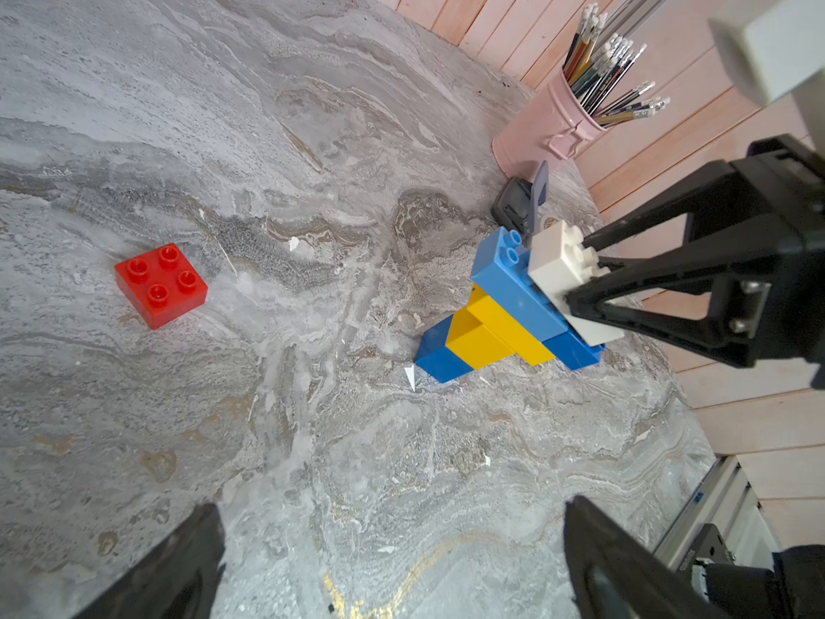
Q1. For a straight-on approach to the red lego brick, what lateral and vertical repositioning does the gripper need first? Report lengths in centimetres.
A1. Move 12.4 cm to the left and 2.0 cm up to align with the red lego brick.

Q2. Estimate the left/right move needed to align the gripper with the yellow block at (487, 310). Report lengths in centimetres.
A2. Approximately 5.6 cm to the right.

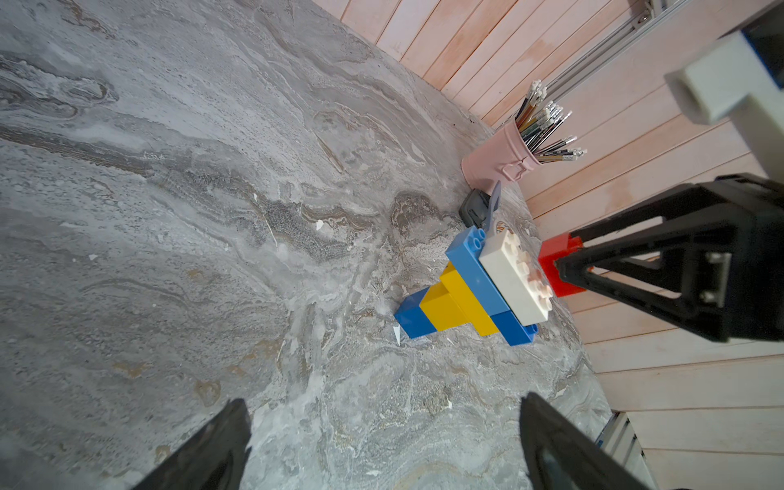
Q3. Estimate the left/right move needed to align the gripper with the yellow block at (458, 290). Report lengths in centimetres.
A3. Approximately 6.1 cm to the right.

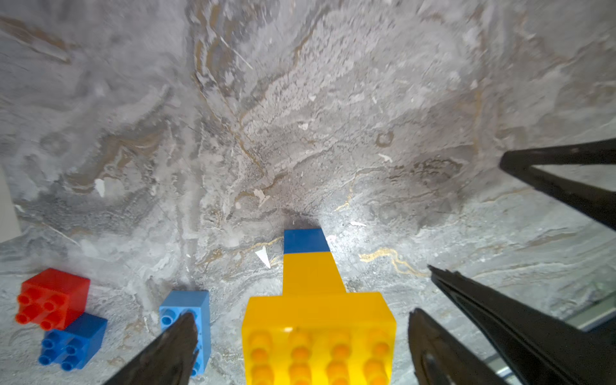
Q4. Estimate the left/right move needed to align the gripper with the red square. Report lengths in centimetres.
A4. Approximately 18.4 cm to the left.

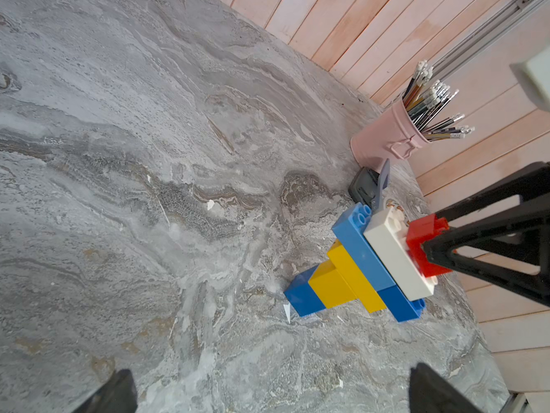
Q5. Estimate the left/right move needed to align the gripper with the yellow block at (342, 259). Report lengths in centimetres.
A5. Approximately 5.8 cm to the right.

